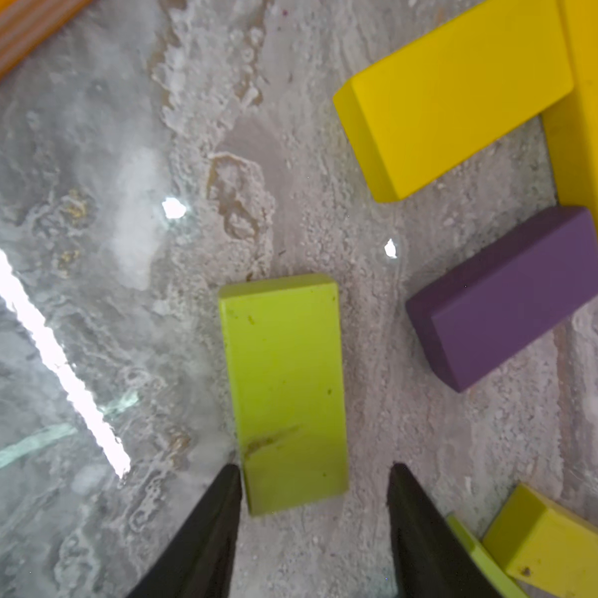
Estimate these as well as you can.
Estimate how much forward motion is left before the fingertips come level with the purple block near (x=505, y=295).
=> about 1.1 inches
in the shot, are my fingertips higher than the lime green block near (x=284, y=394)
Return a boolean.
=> false
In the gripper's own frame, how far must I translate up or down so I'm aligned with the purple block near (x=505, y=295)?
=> up by 1.7 inches
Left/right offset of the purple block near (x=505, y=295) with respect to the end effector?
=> right by 2.3 inches
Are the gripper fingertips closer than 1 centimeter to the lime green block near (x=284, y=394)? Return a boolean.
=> false
